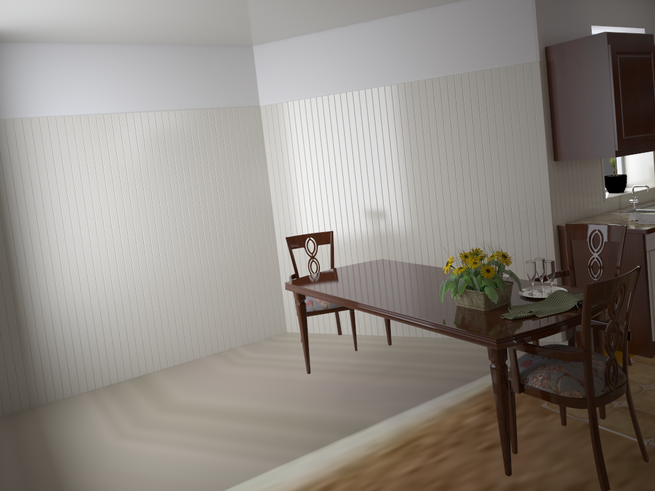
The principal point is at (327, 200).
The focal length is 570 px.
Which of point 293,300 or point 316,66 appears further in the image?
point 293,300

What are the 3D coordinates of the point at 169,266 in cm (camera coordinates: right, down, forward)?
(-121, 51, 433)

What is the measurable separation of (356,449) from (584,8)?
3.40 metres

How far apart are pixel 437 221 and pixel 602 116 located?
132 cm

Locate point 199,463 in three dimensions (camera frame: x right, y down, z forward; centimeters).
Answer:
(-65, 133, 286)

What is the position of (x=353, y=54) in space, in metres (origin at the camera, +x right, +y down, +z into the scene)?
(0.20, -1.12, 4.36)

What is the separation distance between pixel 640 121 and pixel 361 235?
210cm

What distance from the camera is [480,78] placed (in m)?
3.98

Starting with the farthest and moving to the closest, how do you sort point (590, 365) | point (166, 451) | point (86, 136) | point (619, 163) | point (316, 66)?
point (619, 163)
point (316, 66)
point (86, 136)
point (166, 451)
point (590, 365)

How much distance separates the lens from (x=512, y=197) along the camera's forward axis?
13.1 ft

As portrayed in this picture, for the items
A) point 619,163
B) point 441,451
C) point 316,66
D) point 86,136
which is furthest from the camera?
point 619,163

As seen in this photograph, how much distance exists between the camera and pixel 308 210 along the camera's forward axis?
4665 millimetres

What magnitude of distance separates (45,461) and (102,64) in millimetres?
2600

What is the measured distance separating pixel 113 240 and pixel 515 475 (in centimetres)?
303

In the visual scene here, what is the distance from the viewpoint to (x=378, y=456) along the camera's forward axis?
108 inches

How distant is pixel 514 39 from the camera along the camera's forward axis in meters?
3.87

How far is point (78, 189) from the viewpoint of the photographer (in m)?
3.98

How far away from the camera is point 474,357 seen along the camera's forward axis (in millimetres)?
3864

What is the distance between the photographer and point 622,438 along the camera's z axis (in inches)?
105

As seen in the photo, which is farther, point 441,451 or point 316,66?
point 316,66

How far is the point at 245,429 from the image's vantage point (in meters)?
3.17

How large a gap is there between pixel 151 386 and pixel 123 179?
1.50 meters

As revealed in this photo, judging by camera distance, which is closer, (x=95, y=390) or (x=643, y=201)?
(x=95, y=390)
